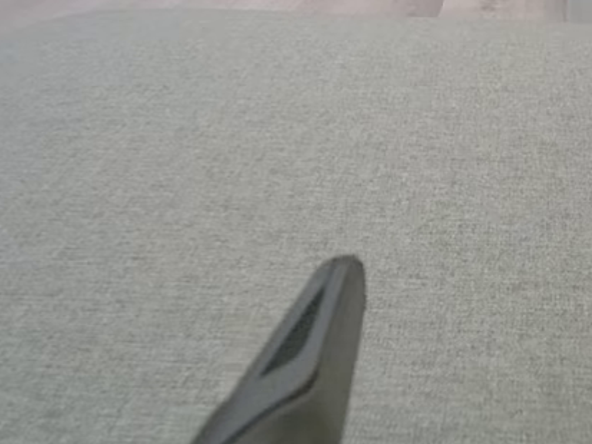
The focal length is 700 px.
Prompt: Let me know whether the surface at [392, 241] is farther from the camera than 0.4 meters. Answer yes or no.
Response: No.

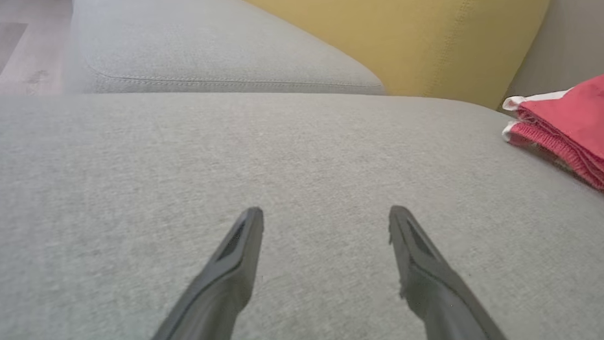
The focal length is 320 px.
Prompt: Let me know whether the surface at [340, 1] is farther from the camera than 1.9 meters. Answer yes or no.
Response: No.

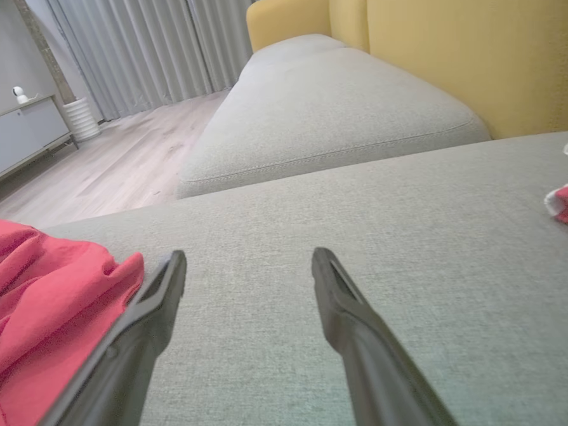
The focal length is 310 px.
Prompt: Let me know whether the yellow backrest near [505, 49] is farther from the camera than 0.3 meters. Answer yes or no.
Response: Yes.

